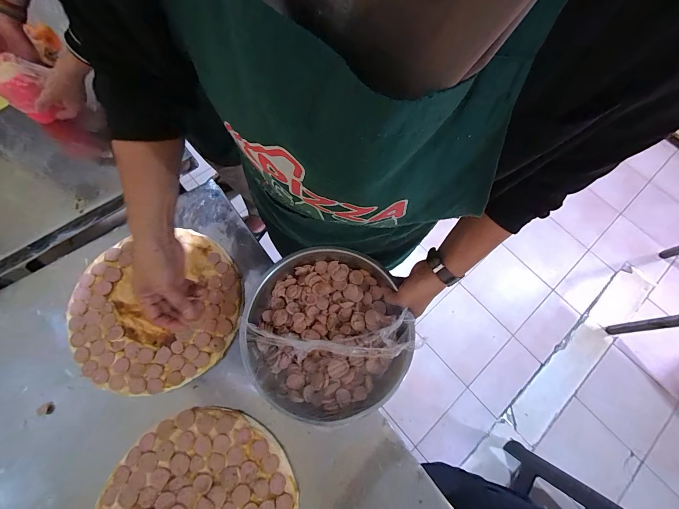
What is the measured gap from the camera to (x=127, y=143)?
349mm

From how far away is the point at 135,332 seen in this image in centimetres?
50.0

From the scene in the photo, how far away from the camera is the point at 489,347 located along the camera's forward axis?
1.293m

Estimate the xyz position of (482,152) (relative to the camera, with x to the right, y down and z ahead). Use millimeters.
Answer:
(99, -71, 206)

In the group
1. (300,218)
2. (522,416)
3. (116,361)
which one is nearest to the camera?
(300,218)

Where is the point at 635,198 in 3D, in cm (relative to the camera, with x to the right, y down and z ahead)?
(173.0, -32.5, 173.3)

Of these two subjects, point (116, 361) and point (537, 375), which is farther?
point (537, 375)

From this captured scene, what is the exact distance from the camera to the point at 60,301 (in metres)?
0.531

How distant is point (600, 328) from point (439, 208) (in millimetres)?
1573

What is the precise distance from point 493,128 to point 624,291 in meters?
1.782

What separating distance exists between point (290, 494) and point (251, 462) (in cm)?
7.3

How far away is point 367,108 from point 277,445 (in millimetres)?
494

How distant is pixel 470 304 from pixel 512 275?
11.50 inches

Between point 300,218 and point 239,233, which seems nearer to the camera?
point 300,218

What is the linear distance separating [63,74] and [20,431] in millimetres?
621

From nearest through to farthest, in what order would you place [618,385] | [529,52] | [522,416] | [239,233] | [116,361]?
[529,52] < [116,361] < [239,233] < [522,416] < [618,385]

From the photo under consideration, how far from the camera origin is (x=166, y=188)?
38.4cm

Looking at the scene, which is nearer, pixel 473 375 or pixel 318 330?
pixel 318 330

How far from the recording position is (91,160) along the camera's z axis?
0.668 m

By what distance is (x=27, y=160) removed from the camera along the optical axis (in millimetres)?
649

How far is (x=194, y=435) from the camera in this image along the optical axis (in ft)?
1.498

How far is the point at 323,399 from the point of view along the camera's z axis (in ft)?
1.484

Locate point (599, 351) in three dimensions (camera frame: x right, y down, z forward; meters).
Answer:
(1.144, 0.425, 1.304)
